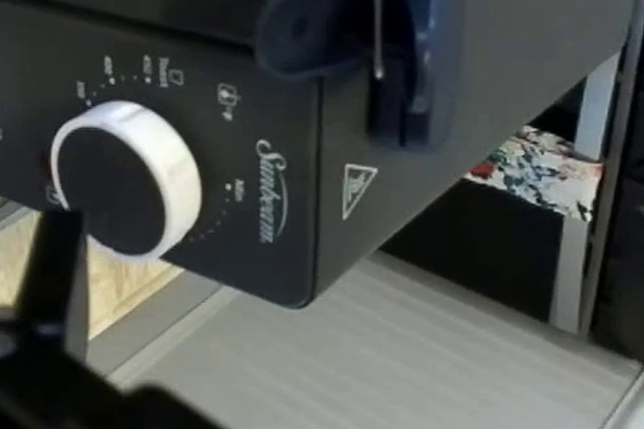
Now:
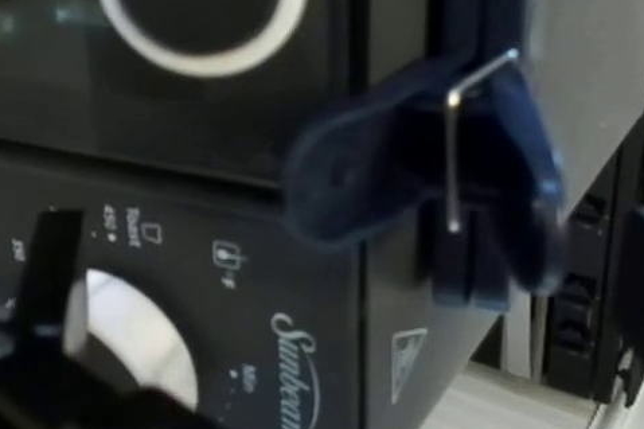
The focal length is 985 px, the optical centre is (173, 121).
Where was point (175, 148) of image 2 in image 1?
[196, 14]
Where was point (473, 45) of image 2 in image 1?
out of view
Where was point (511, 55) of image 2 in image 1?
out of view
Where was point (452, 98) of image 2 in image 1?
out of view
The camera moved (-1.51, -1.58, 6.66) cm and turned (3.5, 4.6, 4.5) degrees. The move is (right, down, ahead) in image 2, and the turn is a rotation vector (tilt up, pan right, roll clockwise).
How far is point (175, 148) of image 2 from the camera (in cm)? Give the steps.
Match in image 1: (196, 14)
Lens distortion: small
With the camera's turn undone = (196, 14) rotated by (-3.5, -4.6, -4.5) degrees = (111, 76)
Shift in y = 76 - 148 = -72 px
Pixels from centre = 76 - 121 = -45 px
Depth = (focal length * move down - pixels from centre * move ahead) / shift = (985 * (-1.58) - (-45) * 6.66) / (-72) = (-1556.3 - (-299.7)) / (-72) = -1256.6 / (-72) = 17.5 cm
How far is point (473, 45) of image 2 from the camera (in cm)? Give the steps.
Match in image 1: out of view, so can't triangulate
Depth ≈ 15.6 cm
